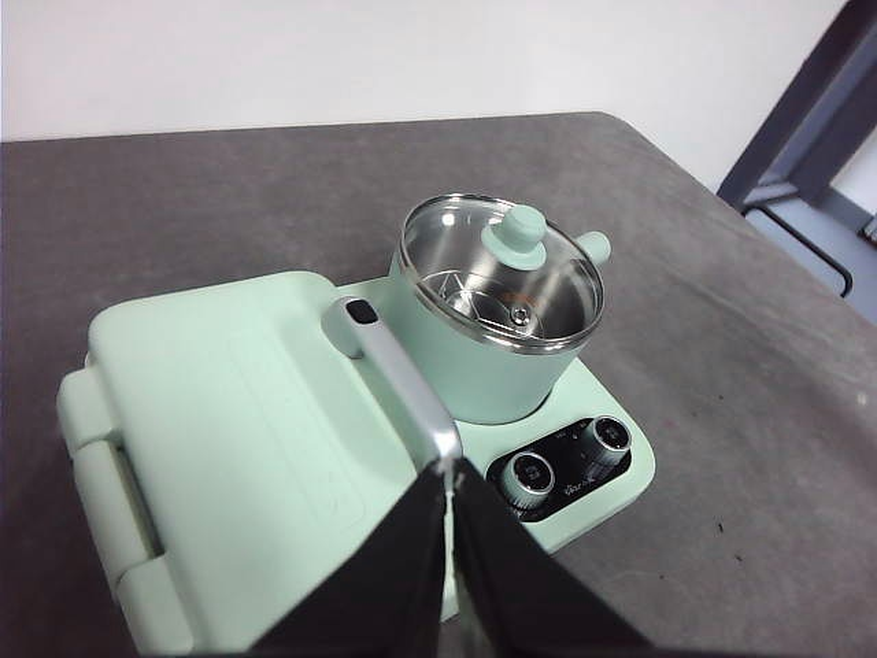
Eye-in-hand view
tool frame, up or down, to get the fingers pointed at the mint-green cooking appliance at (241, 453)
down
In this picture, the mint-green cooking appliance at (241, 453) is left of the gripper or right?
left
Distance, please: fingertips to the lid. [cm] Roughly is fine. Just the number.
33
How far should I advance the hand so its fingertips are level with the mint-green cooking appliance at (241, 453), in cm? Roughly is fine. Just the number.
20
